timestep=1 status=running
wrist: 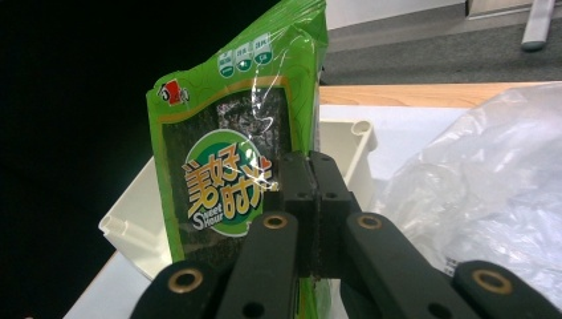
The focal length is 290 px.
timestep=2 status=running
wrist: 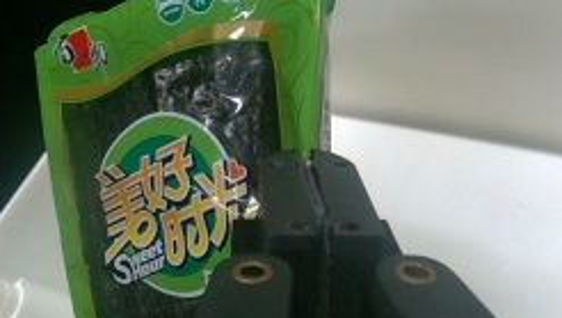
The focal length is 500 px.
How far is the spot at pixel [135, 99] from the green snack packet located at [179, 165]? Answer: approximately 2.4 centimeters
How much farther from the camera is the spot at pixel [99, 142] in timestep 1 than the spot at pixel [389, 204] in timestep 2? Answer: 81.8 centimeters
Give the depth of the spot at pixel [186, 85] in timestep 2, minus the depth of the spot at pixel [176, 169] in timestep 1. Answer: -2.2 centimeters
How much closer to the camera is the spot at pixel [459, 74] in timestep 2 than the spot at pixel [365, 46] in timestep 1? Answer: 142.3 centimeters
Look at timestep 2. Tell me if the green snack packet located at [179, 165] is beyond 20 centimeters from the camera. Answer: no
